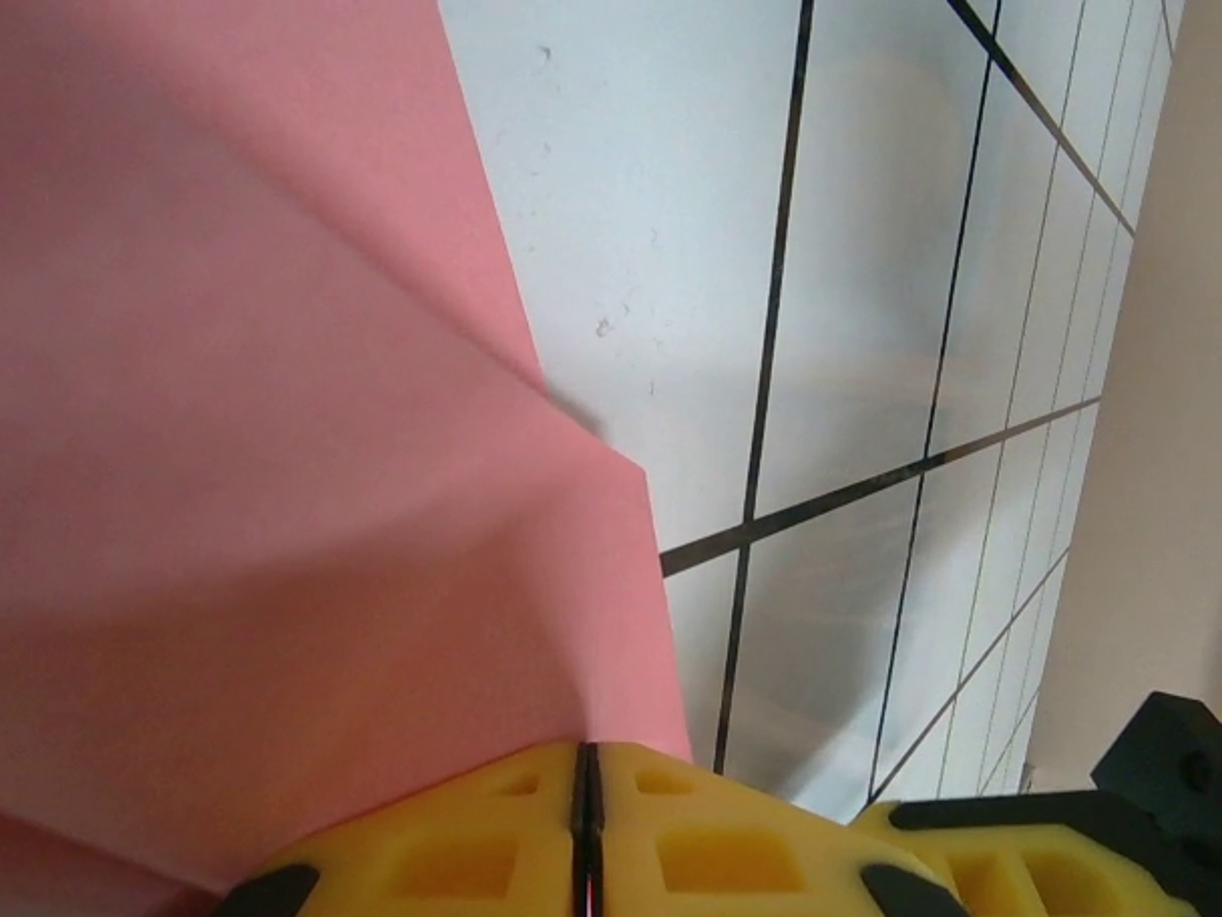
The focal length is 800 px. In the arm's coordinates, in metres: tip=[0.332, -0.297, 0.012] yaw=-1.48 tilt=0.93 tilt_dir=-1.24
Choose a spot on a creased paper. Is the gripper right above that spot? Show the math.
Creased paper: pixel (238, 405)
Spot straight below the gripper: (551, 760)
Gap right in the picture ≈ -0.036 m
Gap up in the picture ≈ 0.048 m
Picture right, in the arm's axes = (cos(yaw), sin(yaw)) = (cos(-1.48), sin(-1.48)) = (0.091, -0.996)
Picture up, in the arm's axes = (-sin(yaw), cos(yaw)) = (0.996, 0.091)
Move = gap right × picture right + gap up × picture up = -0.036 × (0.091, -0.996) + 0.048 × (0.996, 0.091) = (0.045, 0.040) m
Goal = tip + move = (0.332, -0.297) + (0.045, 0.040) = (0.377, -0.257) m
Distance to move = √(0.045² + 0.040²) = 0.060 m
Lined up (within 0.02 m)? 0.060 ≥ 0.02, so no
